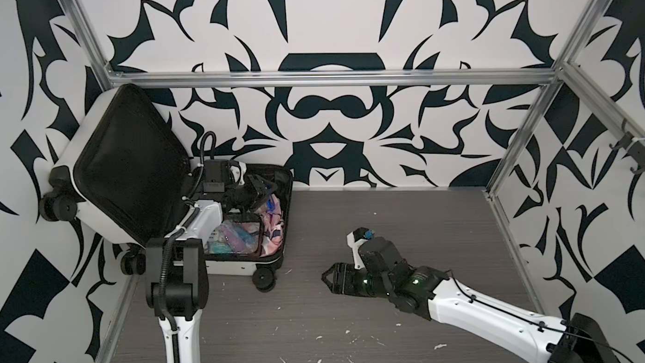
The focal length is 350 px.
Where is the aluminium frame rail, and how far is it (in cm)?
(537, 76), 97.1 cm
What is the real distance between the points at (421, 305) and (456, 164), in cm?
78.4
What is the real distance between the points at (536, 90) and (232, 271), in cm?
101.1
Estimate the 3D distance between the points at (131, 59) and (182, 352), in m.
0.773
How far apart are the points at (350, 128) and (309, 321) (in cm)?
60.2
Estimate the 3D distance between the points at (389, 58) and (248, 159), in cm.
53.8
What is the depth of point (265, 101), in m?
1.032
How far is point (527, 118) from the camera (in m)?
1.055
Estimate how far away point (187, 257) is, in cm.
60.1
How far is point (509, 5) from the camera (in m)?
0.844
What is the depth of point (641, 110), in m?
0.726
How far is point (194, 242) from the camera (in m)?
0.607
